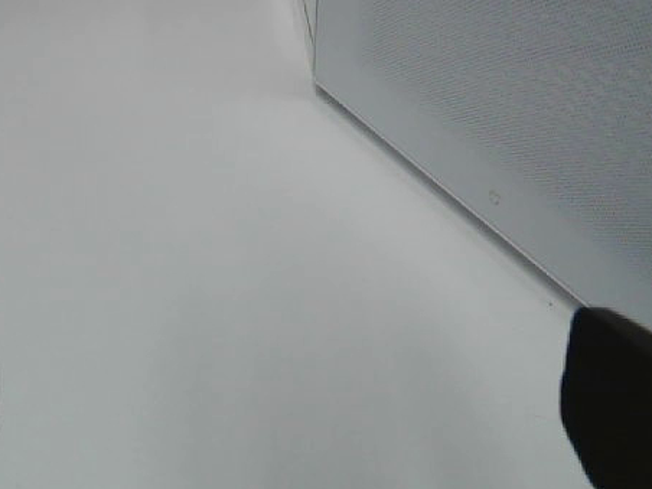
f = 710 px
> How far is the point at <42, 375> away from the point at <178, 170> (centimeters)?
The distance from the point at <42, 375> to the point at <178, 170> is 15.6cm.
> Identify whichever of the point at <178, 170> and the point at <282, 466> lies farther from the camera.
Comparing the point at <282, 466> and the point at <178, 170>, the more distant object is the point at <178, 170>.
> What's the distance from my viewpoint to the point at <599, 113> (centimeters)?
The camera is separated from the point at <599, 113> by 32.3cm.
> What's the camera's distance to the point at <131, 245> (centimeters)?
The depth of the point at <131, 245> is 42.6cm.
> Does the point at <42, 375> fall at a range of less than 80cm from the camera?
yes
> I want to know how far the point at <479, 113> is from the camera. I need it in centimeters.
The point at <479, 113> sits 38.7cm from the camera.
